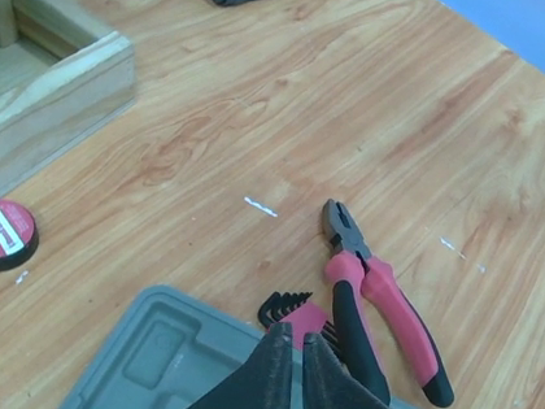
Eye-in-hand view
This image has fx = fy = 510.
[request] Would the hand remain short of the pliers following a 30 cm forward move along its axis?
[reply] no
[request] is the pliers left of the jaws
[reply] no
